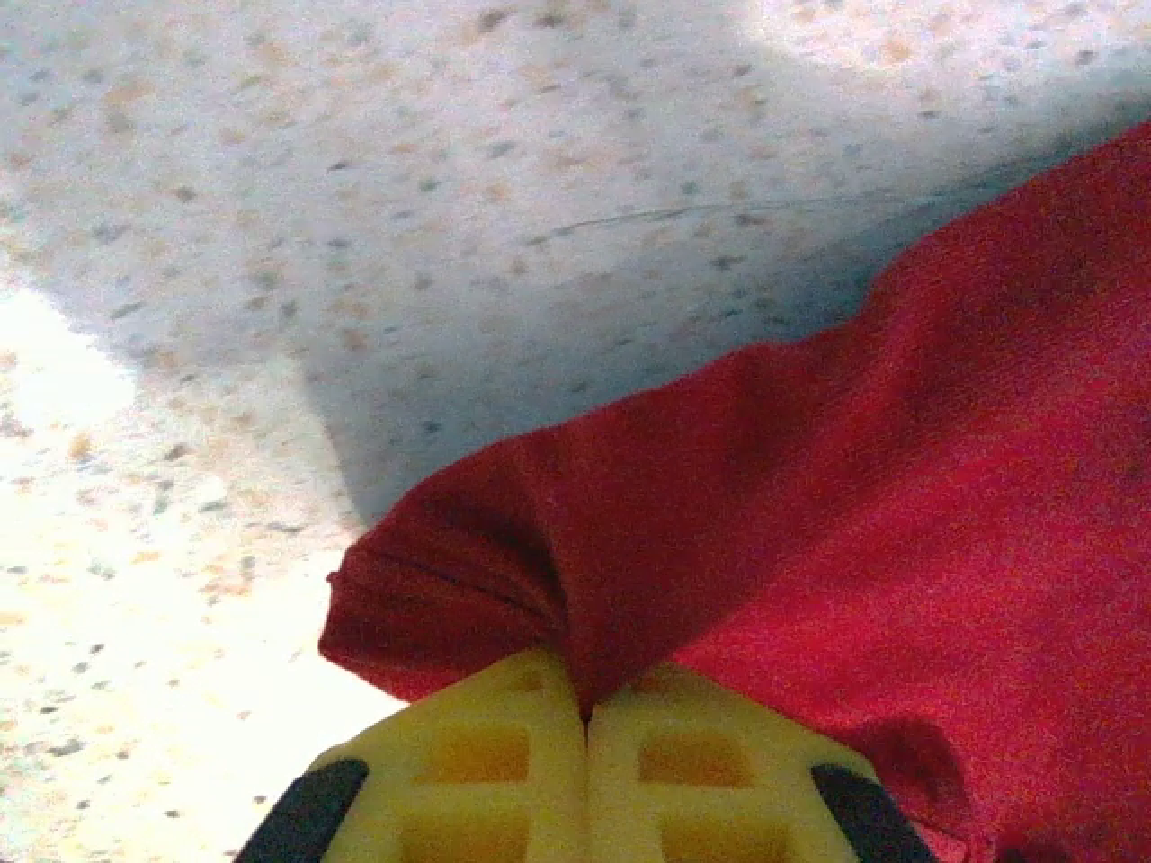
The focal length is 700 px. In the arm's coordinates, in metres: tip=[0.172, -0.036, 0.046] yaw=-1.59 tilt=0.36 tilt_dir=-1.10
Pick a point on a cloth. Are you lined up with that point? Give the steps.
Cloth: at (876, 522)
Spot straight below the gripper: (563, 645)
Offset right in the image ≈ 0.060 m
Offset up in the image ≈ 0.008 m
Image right, in the arm's axes = (cos(yaw), sin(yaw)) = (cos(-1.59), sin(-1.59)) = (-0.019, -1.000)
Image up, in the arm's axes = (-sin(yaw), cos(yaw)) = (1.000, -0.019)
Move = offset right × image right + offset up × image up = 0.060 × (-0.019, -1.000) + 0.008 × (1.000, -0.019) = (0.007, -0.060) m
Goal = tip + move = (0.172, -0.036) + (0.007, -0.060) = (0.179, -0.096) m
Length of the move = √(0.007² + (-0.060)²) = 0.060 m
Lined up (within 0.02 m)? 0.060 ≥ 0.02, so no
